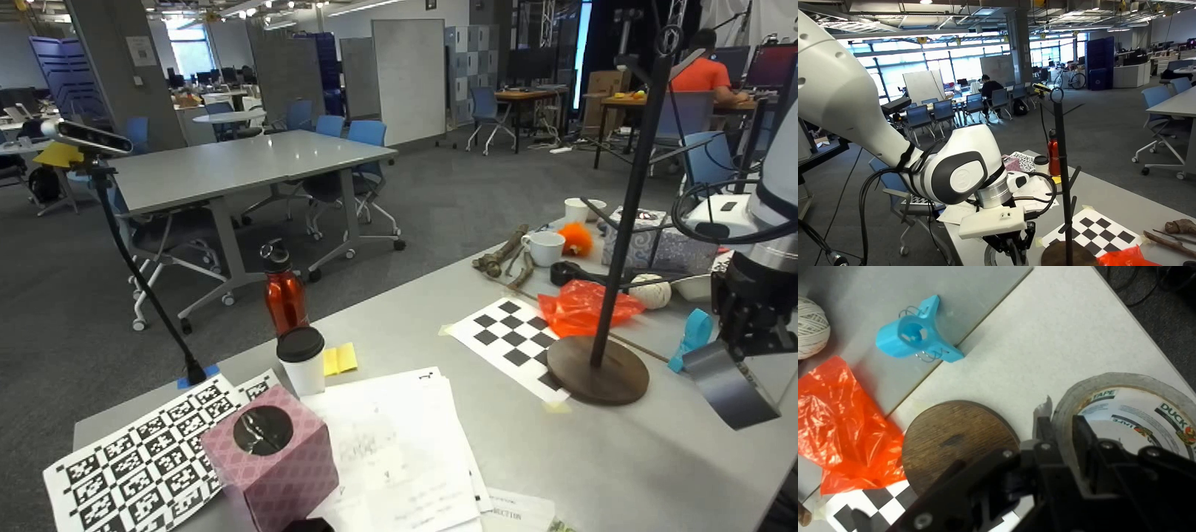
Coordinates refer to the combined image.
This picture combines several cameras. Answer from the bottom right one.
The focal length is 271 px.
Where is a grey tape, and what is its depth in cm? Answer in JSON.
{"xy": [1155, 421], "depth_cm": 19.0}
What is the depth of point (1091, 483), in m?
0.131
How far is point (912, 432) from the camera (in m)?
0.361
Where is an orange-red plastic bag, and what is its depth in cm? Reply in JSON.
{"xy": [839, 425], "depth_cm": 37.0}
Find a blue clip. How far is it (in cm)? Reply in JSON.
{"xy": [916, 336], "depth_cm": 24.6}
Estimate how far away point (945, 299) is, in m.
0.317
